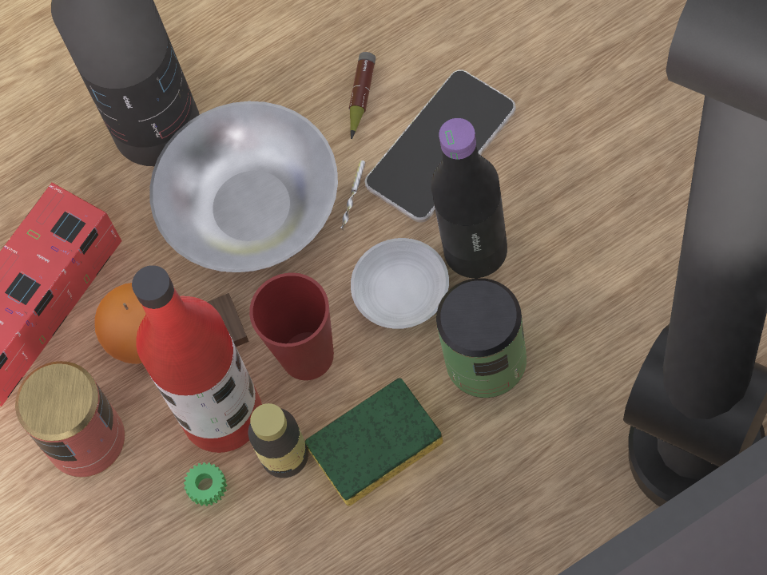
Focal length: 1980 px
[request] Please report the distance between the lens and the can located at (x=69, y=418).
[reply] In this image, the depth of the can located at (x=69, y=418) is roughly 1.71 m.
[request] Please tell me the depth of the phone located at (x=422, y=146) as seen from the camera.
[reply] Judging by eye, the phone located at (x=422, y=146) is 1.90 m from the camera.
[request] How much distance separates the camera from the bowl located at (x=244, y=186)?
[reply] The estimated depth of the bowl located at (x=244, y=186) from the camera is 1.90 m.
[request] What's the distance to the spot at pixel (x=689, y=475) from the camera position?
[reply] From where the picture was taken, the spot at pixel (x=689, y=475) is about 1.70 m away.
